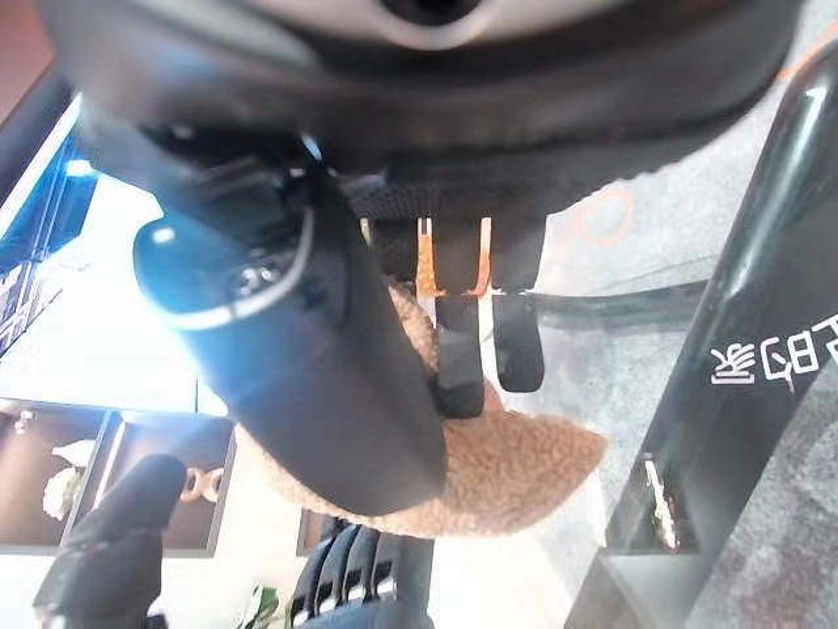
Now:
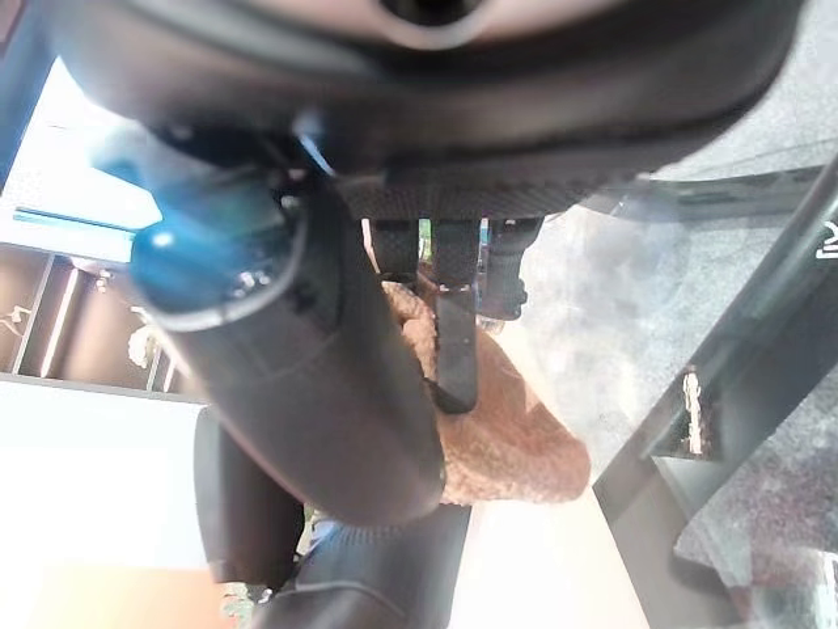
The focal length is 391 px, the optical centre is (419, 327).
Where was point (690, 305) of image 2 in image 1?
[627, 405]
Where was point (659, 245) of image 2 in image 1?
[587, 350]
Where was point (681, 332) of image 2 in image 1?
[625, 431]
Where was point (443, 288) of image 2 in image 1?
moved
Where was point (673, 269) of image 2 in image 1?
[605, 371]
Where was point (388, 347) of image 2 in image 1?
on the gripper
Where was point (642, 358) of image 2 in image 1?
hidden
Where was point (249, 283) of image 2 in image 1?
moved
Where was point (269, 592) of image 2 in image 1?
out of view
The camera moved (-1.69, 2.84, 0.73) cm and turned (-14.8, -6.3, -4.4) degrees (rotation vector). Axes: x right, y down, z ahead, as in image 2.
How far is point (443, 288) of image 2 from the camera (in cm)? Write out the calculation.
Match in image 1: it moved, so can't triangulate
Depth ≈ 11.8 cm
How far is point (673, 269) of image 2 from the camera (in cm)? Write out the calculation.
Match in image 1: (605, 371)
Lens distortion: small
Corrected for the turn = (605, 371) rotated by (14.8, 6.3, 4.4) degrees = (661, 286)
Parallax in y = 286 - 269 = 17 px
Pixels from centre = 286 - 327 = -41 px
Depth = (focal length · move down - pixels from centre · move ahead) / parallax = (391 · 2.84 - (-41) · 0.73) / 17 = (1110.44 - (-29.93)) / 17 = 1140.37 / 17 = 67.1 cm
